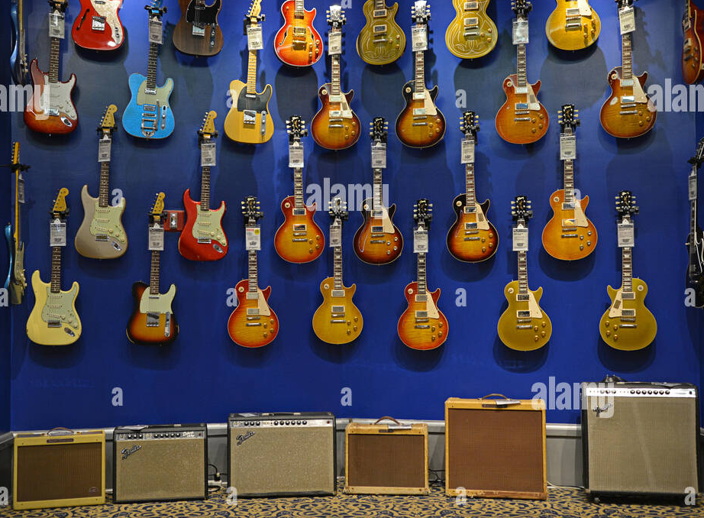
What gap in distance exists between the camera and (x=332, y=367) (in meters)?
4.37

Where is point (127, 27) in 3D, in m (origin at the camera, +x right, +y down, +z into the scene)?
(-1.22, -1.26, 4.24)

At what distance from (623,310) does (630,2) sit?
1600 mm

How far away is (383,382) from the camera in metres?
4.36

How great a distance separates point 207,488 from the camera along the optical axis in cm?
392

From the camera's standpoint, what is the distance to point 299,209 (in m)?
4.26

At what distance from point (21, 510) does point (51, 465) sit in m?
0.23

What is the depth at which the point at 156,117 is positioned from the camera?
4.19 m

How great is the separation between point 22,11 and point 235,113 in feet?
3.99

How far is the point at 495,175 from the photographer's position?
428 centimetres

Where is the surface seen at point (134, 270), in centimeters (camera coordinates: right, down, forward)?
(-116, 6, 422)

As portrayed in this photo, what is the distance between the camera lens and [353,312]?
14.1 ft

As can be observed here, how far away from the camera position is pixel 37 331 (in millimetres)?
4043

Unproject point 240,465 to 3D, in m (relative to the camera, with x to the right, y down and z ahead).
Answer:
(-0.55, 1.02, 3.94)

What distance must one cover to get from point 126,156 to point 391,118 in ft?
4.79

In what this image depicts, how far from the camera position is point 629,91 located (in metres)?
4.08

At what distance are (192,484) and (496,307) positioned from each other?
1.81 metres

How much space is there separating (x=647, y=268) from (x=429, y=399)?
1342mm
